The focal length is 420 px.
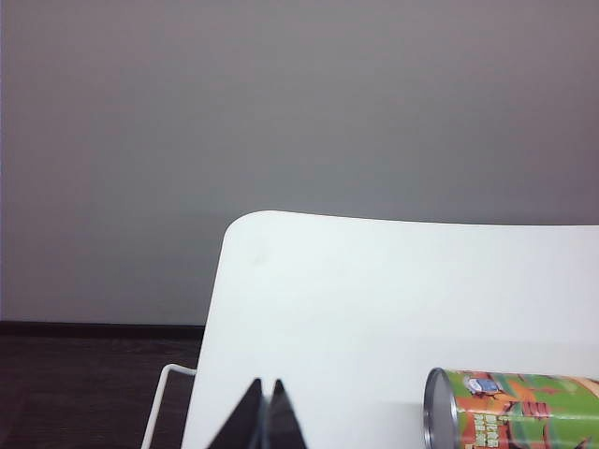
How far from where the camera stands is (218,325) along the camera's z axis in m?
0.389

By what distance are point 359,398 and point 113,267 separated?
2.913 ft

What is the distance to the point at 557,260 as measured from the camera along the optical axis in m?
0.461

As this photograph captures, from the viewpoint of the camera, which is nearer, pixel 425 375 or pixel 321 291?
pixel 425 375

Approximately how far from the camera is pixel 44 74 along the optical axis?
0.735 metres

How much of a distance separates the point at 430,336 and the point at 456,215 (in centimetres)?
62.4

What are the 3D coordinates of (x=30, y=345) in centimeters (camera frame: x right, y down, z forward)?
(-82.6, 35.8, 127.2)

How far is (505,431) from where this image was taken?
24.0 cm

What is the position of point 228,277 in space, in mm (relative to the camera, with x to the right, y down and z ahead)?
(-81, 53, 437)

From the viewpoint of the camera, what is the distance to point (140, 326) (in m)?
1.229

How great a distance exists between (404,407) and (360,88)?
57.7cm

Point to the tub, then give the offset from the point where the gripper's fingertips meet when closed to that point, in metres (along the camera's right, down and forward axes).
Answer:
(509, 409), offset (0.125, 0.067, 0.150)

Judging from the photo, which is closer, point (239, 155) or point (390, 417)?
point (390, 417)

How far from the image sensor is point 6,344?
1272 mm

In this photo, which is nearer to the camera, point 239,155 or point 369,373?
point 369,373

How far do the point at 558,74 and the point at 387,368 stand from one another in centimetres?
66.1

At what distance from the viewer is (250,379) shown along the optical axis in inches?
13.57

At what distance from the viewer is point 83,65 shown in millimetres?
726
